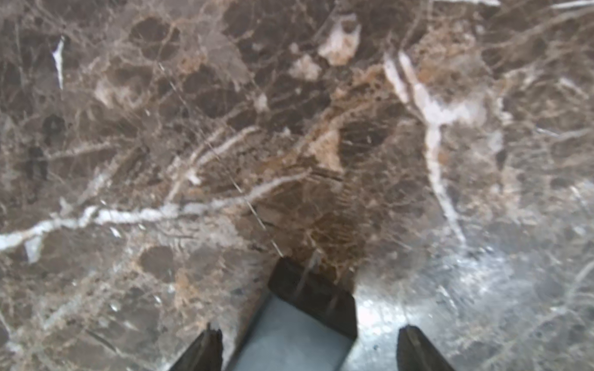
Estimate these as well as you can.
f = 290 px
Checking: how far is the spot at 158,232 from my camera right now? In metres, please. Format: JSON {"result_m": 0.13}
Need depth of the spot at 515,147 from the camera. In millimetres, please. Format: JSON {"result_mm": 98}
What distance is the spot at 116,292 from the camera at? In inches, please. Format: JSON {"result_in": 5}
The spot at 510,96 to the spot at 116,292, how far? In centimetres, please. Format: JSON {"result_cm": 17}
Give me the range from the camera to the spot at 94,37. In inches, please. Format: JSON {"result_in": 4}
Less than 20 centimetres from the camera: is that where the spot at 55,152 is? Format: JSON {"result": true}
